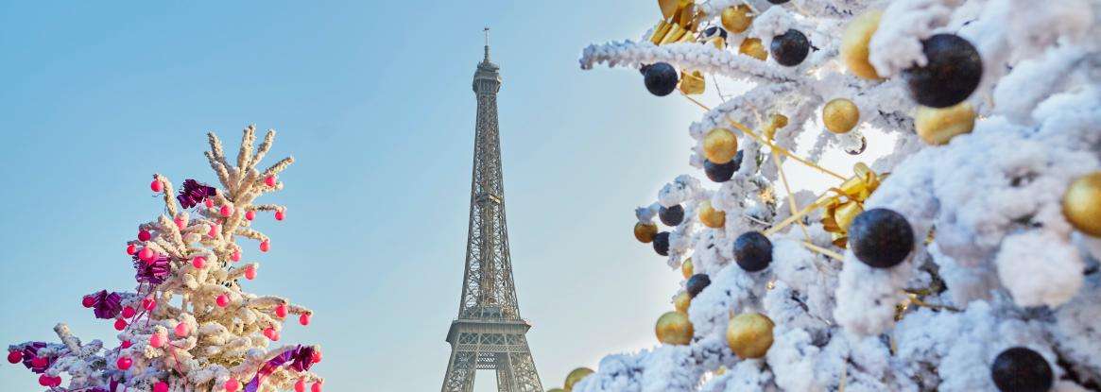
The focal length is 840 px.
Q1. i need the depth for the black ornament ball located at (945, 72)
A1. ~846 millimetres.

Q2. Give me the depth of the gold bauble located at (860, 44).
A2. ~944 millimetres.

Q3. Distance between the gold bauble located at (860, 44) and the black ornament ball located at (945, 72) please
A3. ~119 millimetres.

